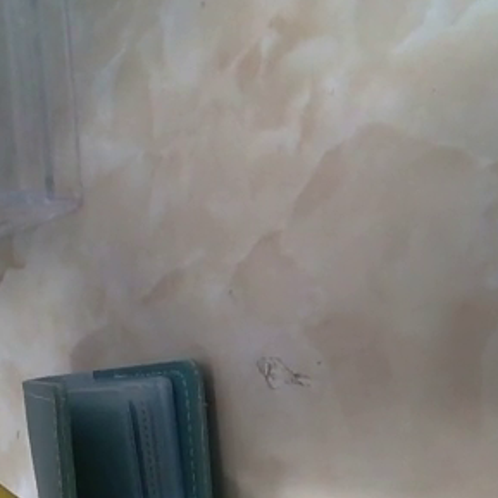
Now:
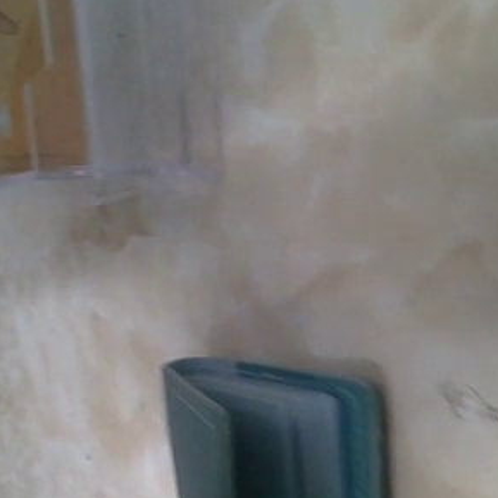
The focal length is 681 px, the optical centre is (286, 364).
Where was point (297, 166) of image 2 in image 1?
[140, 187]
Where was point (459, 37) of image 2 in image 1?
[253, 67]
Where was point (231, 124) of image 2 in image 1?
[88, 157]
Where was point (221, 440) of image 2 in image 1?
[73, 435]
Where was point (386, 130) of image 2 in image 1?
[206, 148]
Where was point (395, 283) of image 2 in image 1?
[218, 278]
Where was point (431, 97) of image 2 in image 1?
[236, 117]
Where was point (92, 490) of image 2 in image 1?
out of view
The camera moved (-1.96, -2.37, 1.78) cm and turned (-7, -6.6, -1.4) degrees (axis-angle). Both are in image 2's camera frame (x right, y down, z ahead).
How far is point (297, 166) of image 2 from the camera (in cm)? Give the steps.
Same point in image 1: (140, 187)
Lens distortion: small
Without the rotation = (140, 187) rotated by (7, 6.6, 1.4) degrees = (222, 96)
Shift in x = 222 - 297 = -75 px
Pixels from centre = 222 - 286 = -64 px
Depth = (focal length * move right - pixels from centre * move ahead) / shift = (681 * (-1.96) - (-64) * 1.78) / (-75) = (-1334.76 - (-113.92)) / (-75) = -1220.84 / (-75) = 16.3 cm
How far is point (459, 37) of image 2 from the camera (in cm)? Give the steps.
Same point in image 1: (253, 67)
Lens distortion: small
Without the rotation = (253, 67) rotated by (7, 6.6, 1.4) degrees = (341, -39)
Shift in x = 341 - 459 = -118 px
Pixels from centre = 341 - 286 = 55 px
Depth = (focal length * move right - pixels from centre * move ahead) / shift = (681 * (-1.96) - 55 * 1.78) / (-118) = (-1334.76 - 97.9) / (-118) = -1432.66 / (-118) = 12.1 cm
